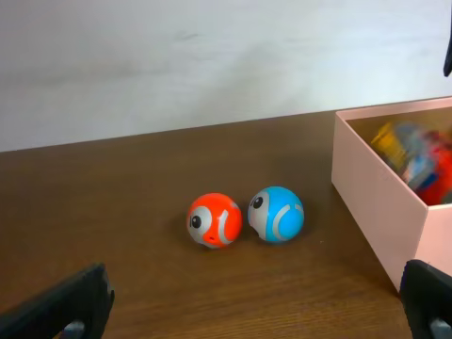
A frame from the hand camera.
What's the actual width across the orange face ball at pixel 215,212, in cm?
5.5 cm
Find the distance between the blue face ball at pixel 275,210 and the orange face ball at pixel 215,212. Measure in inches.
2.4 in
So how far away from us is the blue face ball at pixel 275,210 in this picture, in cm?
30.2 cm
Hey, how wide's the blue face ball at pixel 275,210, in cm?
5.3 cm
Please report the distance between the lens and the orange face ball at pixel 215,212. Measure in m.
0.304 m
